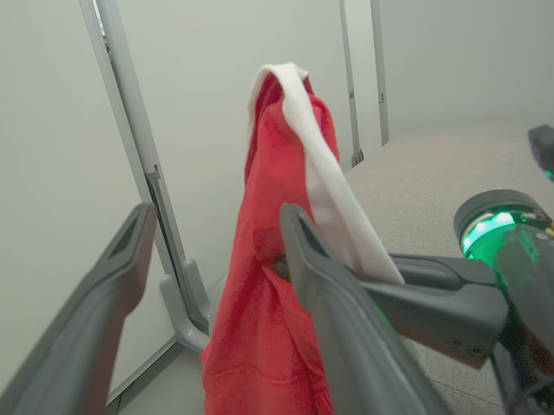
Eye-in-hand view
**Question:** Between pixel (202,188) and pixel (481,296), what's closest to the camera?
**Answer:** pixel (481,296)

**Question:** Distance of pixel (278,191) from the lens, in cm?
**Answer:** Close to 13.4 centimeters.

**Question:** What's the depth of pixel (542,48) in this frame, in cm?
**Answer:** It's 96.4 centimeters away.

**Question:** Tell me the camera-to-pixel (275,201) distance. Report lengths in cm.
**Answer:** Looks like 13.6 centimeters.

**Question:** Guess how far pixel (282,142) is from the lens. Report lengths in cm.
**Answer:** 13.7 centimeters from the camera.

